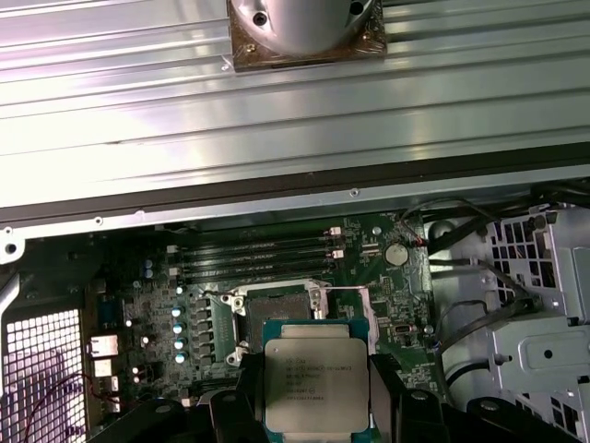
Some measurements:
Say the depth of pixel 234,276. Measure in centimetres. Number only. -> 33.7
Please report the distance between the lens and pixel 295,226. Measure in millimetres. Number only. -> 340
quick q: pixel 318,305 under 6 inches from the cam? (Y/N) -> N
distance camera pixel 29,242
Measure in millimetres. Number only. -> 202
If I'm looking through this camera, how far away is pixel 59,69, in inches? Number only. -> 14.9
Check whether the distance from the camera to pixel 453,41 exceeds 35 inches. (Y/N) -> N
